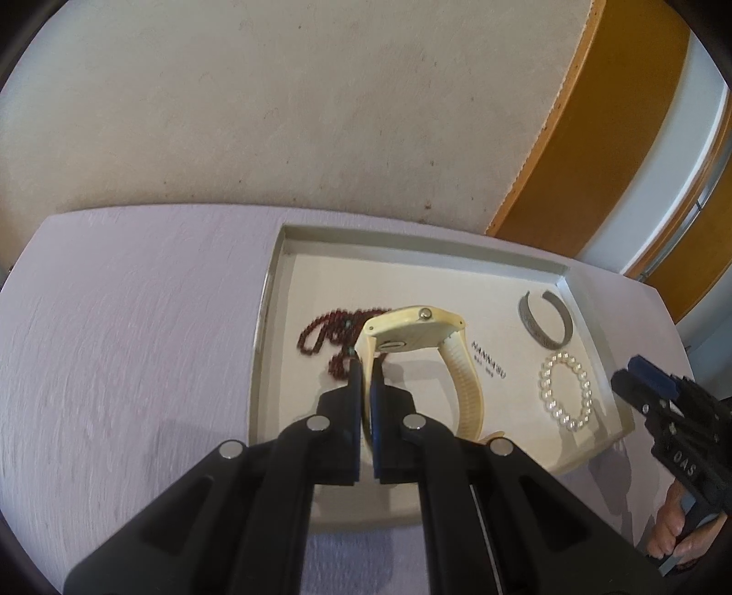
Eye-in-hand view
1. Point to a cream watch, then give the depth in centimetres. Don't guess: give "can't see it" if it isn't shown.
(426,339), 12.2 cm
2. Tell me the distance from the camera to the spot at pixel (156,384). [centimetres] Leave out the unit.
13.2
